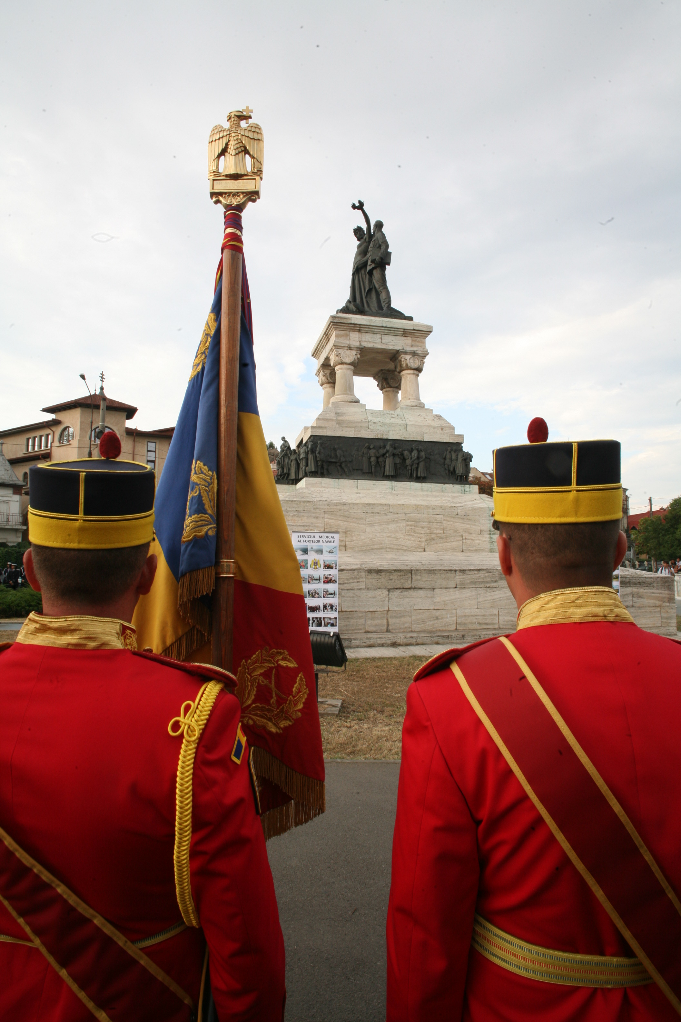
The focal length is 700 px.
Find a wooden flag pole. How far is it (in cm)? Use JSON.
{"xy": [229, 196], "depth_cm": 113.5}
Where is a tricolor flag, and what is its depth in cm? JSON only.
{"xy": [255, 578], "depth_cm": 113.1}
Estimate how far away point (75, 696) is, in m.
0.649
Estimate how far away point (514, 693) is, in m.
0.631
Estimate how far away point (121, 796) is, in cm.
61.9
